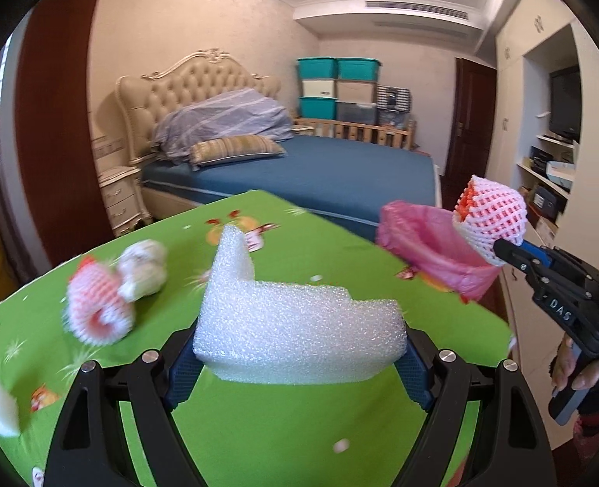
Operator: Locate a white foam block and estimate the distance from the camera (metres).
Robot: 299,331, 0.085 m
Operator: Need depth of the pink bag from the camera. Measure in metres.
Robot: 0.313
Operator: how far the spot at pixel 382,289 from the crumpled white wad at pixel 144,269
Measure in metres.
Robot: 0.292
Operator: closest to cam between the spot at pixel 384,131 and the spot at pixel 285,300?
Robot: spot at pixel 285,300
